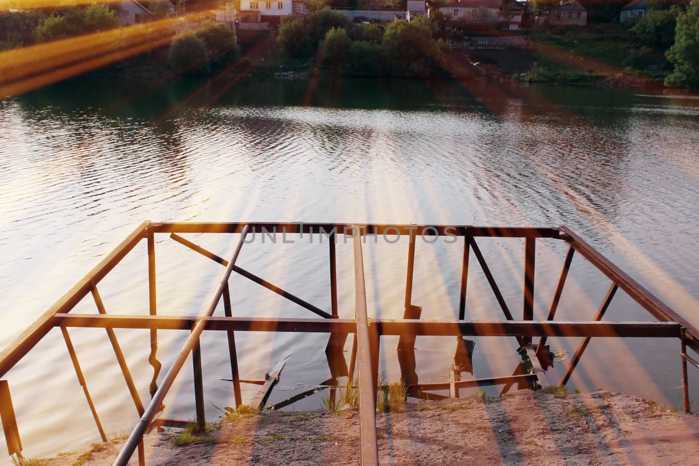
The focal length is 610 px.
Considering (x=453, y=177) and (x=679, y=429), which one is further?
(x=453, y=177)

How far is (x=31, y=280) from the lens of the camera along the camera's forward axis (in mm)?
14440

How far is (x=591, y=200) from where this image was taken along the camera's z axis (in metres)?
23.6

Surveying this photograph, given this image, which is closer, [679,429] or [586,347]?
[679,429]

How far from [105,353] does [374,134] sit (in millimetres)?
31109

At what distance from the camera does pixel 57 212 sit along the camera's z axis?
66.6 feet

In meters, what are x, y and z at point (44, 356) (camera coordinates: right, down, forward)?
(-5.43, 2.19, 10.86)

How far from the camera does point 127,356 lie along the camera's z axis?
11063mm

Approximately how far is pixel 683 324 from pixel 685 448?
1328 millimetres

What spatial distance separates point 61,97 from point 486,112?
3903 cm

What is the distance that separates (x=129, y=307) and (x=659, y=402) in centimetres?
1032

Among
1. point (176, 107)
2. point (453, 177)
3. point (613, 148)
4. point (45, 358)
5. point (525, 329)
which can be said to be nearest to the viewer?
point (525, 329)

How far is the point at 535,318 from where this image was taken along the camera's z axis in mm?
13235

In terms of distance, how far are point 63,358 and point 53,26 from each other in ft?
268

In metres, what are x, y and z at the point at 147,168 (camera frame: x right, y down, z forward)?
(-9.14, -2.91, 27.67)

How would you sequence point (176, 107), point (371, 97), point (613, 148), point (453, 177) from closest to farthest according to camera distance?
1. point (453, 177)
2. point (613, 148)
3. point (176, 107)
4. point (371, 97)

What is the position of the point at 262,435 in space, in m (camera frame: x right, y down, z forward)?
(-1.00, 2.33, 7.02)

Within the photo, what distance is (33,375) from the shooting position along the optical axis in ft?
33.7

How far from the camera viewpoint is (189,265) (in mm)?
15922

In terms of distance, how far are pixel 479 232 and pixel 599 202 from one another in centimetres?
1471

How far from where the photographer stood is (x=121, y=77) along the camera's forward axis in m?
78.4

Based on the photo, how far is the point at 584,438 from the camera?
22.7ft

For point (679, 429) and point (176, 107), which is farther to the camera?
point (176, 107)
